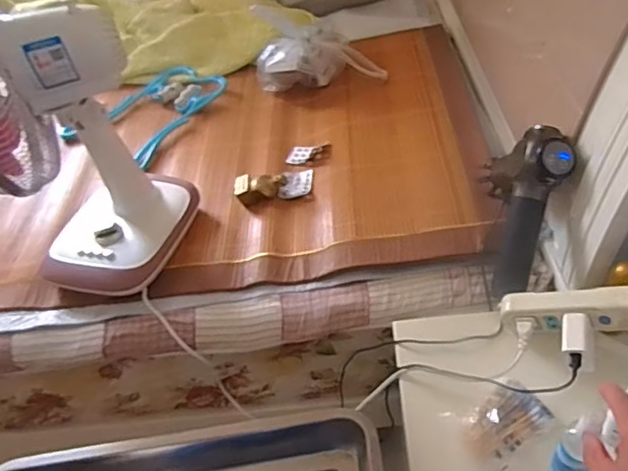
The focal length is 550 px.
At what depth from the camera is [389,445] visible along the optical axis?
83.3 centimetres

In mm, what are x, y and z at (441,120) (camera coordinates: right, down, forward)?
(274, -246, 1119)

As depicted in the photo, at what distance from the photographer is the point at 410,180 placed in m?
0.999

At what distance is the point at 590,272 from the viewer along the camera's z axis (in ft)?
2.331

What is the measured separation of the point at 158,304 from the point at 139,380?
0.144 m

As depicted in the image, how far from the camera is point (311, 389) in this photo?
97.5 cm

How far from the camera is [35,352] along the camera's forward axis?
918 millimetres

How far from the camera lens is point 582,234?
2.401 feet

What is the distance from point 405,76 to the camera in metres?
1.249

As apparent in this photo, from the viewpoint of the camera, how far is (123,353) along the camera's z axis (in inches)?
36.26

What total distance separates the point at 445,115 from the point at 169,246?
24.13 inches

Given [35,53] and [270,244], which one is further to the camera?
[270,244]

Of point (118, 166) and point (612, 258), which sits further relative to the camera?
point (118, 166)

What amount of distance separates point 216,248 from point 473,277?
449mm

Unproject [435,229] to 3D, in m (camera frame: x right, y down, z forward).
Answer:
(0.210, -0.011, 0.905)

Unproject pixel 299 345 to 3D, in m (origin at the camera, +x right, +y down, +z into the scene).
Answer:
(-0.018, 0.181, 0.933)

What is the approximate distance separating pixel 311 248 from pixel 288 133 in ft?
1.185

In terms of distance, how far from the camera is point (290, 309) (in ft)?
2.886

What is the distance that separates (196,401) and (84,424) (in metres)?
0.193

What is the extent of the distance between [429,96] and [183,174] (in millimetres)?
555

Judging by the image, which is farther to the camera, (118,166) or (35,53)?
(118,166)
